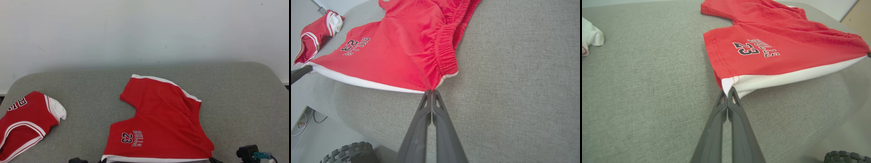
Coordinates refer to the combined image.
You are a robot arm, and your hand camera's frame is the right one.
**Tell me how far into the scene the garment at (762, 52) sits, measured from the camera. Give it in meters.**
Approx. 0.161 m

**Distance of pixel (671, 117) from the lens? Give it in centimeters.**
Approx. 12.5 cm

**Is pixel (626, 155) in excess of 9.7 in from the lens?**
No

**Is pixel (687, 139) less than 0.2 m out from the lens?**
Yes

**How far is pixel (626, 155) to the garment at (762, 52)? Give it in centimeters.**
Approx. 19.7 cm

